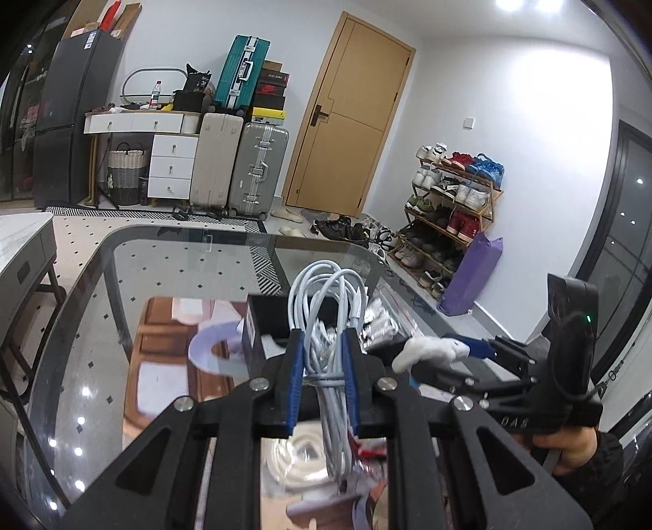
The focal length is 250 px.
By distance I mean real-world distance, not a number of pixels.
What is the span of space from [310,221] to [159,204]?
131.5 cm

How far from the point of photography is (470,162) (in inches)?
53.25

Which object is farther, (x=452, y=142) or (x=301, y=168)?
(x=301, y=168)

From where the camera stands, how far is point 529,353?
17.8cm

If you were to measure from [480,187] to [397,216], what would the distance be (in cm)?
104.9

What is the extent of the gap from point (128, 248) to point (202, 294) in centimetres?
22.0

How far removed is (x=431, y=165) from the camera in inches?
65.04

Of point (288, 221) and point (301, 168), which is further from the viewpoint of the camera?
point (301, 168)

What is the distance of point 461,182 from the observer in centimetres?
145.4

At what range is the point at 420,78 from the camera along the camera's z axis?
6.296 feet

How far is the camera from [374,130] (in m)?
2.310

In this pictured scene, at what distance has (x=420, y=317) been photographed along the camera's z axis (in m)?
0.524

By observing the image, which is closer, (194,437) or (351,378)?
(194,437)

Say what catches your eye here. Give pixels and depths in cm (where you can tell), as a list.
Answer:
- white coil [301,465]: 15.9 cm
- coiled white cable [330,309]

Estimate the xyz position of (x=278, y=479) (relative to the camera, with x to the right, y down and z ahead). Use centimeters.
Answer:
(-3.8, 16.9, 14.9)

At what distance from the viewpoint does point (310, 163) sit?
228.7 centimetres

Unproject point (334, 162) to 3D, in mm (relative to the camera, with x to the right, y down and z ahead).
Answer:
(96, -1105, 2368)

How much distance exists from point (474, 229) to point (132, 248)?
1.674 metres
